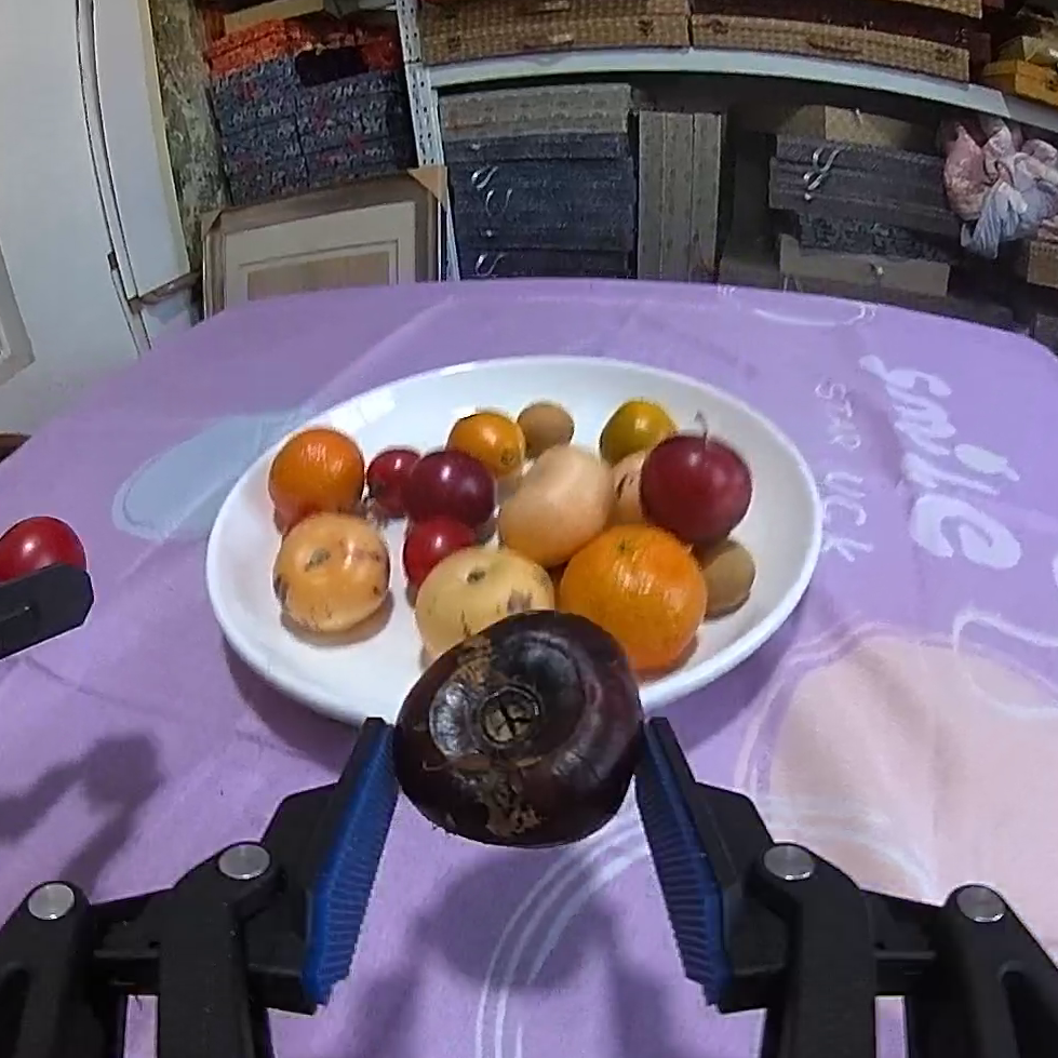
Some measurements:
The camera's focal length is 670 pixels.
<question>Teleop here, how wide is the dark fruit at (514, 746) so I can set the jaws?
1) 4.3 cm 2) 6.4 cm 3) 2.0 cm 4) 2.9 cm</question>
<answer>1) 4.3 cm</answer>
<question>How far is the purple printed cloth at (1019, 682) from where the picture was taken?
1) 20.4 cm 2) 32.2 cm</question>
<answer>1) 20.4 cm</answer>
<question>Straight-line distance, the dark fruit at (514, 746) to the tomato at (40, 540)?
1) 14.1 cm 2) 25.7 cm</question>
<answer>1) 14.1 cm</answer>
